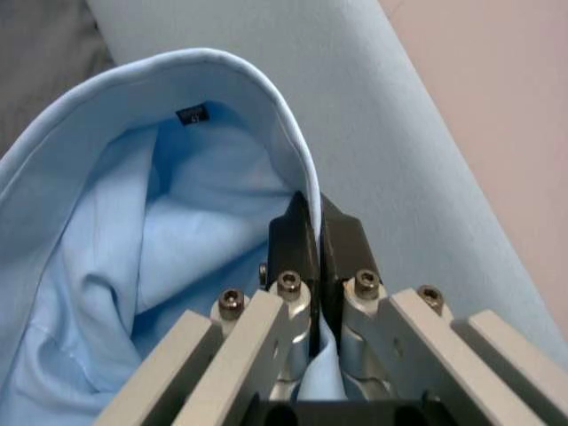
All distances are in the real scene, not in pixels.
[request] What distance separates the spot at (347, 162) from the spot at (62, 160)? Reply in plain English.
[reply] The vector from the spot at (347, 162) to the spot at (62, 160) has a length of 30.8 cm.
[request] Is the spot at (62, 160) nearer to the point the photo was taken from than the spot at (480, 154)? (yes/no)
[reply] Yes.
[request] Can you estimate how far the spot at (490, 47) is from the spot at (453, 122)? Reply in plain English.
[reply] The Euclidean distance from the spot at (453, 122) to the spot at (490, 47) measures 8.0 cm.
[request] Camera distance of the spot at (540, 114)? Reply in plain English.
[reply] The camera is separated from the spot at (540, 114) by 36.6 cm.
